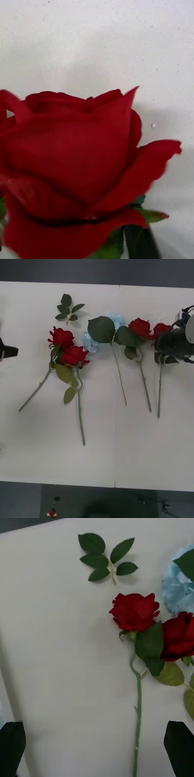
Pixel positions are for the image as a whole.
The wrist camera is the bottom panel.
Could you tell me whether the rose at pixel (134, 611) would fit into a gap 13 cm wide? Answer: yes
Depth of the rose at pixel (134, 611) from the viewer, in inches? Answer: Roughly 9.9 in.
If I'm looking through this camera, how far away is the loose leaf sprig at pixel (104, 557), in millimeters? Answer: Maybe 329 mm.
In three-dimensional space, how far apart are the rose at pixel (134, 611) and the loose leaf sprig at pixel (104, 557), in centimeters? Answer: Roughly 15.9 cm in a straight line.
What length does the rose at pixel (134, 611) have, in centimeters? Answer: It measures roughly 8.4 cm.
